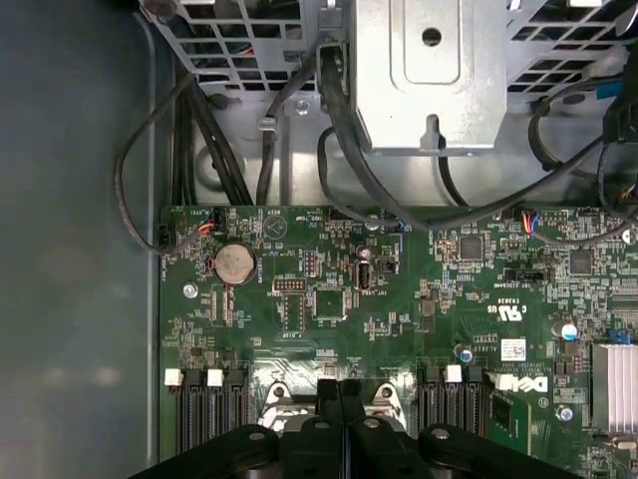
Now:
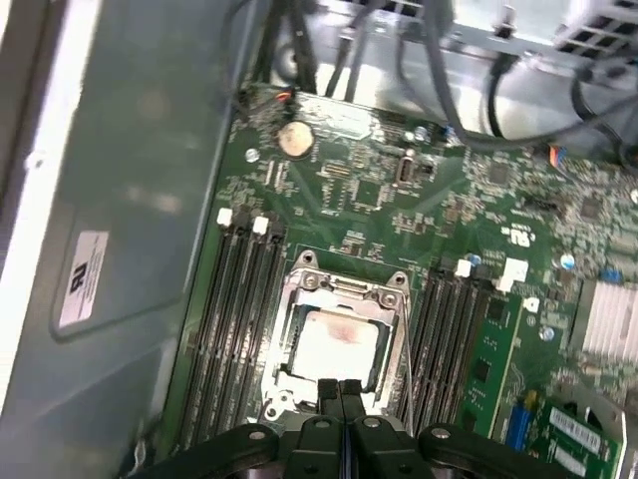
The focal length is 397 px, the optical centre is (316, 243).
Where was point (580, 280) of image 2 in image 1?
[588, 344]
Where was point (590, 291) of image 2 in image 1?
[602, 357]
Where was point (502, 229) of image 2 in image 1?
[488, 307]
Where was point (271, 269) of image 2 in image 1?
[241, 415]
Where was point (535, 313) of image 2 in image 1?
[546, 393]
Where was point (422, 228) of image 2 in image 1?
[398, 328]
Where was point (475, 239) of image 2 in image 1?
[460, 327]
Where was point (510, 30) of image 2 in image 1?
[443, 138]
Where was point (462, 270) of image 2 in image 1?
[453, 376]
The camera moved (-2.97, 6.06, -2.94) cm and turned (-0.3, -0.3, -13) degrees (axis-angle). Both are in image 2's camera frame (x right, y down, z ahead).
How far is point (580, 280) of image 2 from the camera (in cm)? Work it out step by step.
Match in image 1: (588, 344)
Lens distortion: small
Without the rotation = (588, 344) rotated by (0.3, 0.3, 13) degrees = (561, 401)
Disparity in y = 401 - 280 = 121 px
Pixels from centre = 401 - 243 = 158 px
Depth = (focal length * move down - pixels from centre * move ahead) / disparity = (397 * 6.06 - 158 * (-2.94)) / 121 = (2405.82 - (-464.52)) / 121 = 2870.34 / 121 = 23.7 cm
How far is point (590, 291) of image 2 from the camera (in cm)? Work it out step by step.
Match in image 1: (602, 357)
Lens distortion: small
Without the rotation = (602, 357) rotated by (0.3, 0.3, 13) degrees = (572, 417)
Disparity in y = 417 - 291 = 126 px
Pixels from centre = 417 - 243 = 174 px
Depth = (focal length * move down - pixels from centre * move ahead) / disparity = (397 * 6.06 - 174 * (-2.94)) / 126 = (2405.82 - (-511.56)) / 126 = 2917.38 / 126 = 23.2 cm
